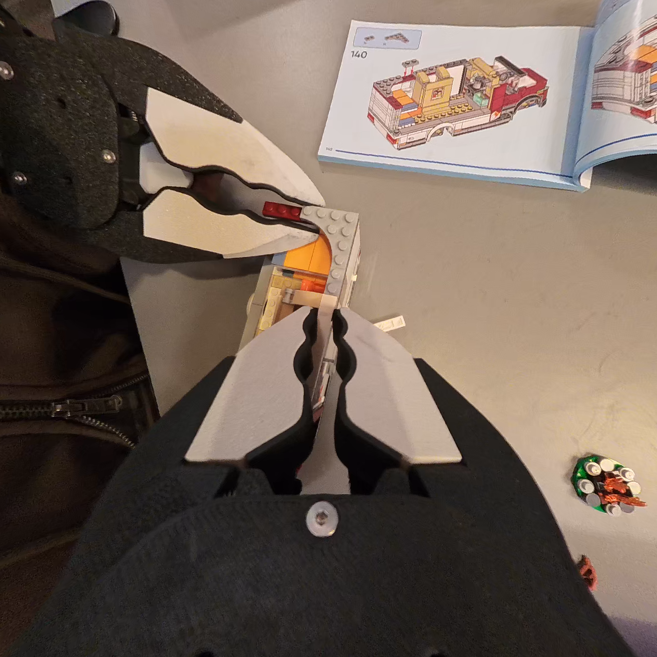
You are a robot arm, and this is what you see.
Please tell me the depth of the spot at (458,482) as seen from the camera.
about 5.9 centimeters
From where the camera stands, is the open instruction booklet at (462,99) or the spot at (176,88) closer?
the spot at (176,88)
How much further away from here is the spot at (174,345) than the spot at (532,290)?
about 3.1 centimeters
how far away is the spot at (421,97) from the camera in this shot
about 21.9 centimeters
How distant is the open instruction booklet at (462,99) from the spot at (174,345)?
about 29.9 centimeters
